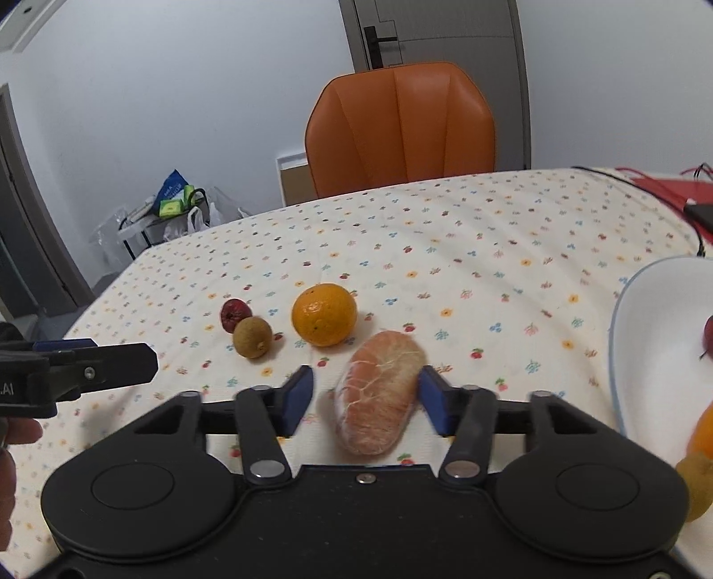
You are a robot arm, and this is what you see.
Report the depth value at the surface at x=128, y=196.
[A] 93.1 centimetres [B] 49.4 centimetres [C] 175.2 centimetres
[C] 175.2 centimetres
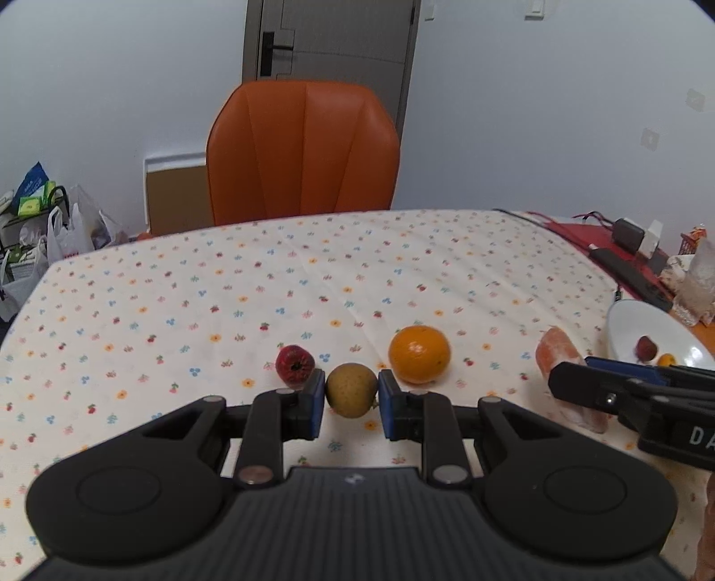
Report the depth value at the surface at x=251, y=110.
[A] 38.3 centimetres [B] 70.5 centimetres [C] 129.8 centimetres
[B] 70.5 centimetres
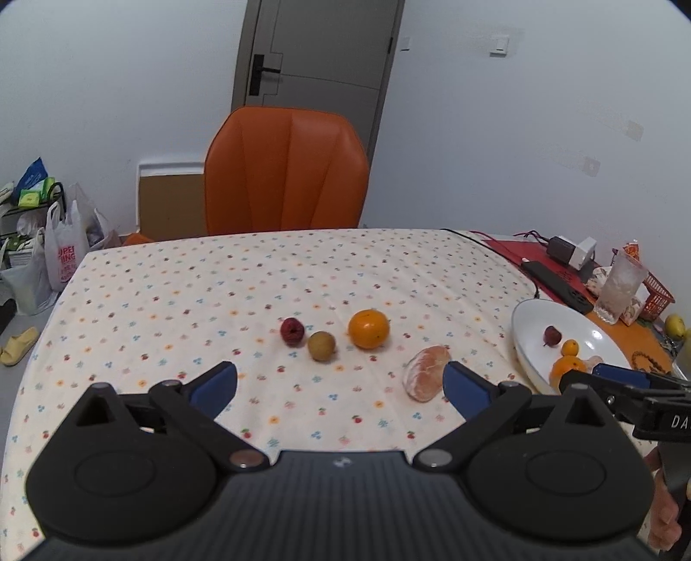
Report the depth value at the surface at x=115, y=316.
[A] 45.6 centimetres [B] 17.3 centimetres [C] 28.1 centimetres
[C] 28.1 centimetres
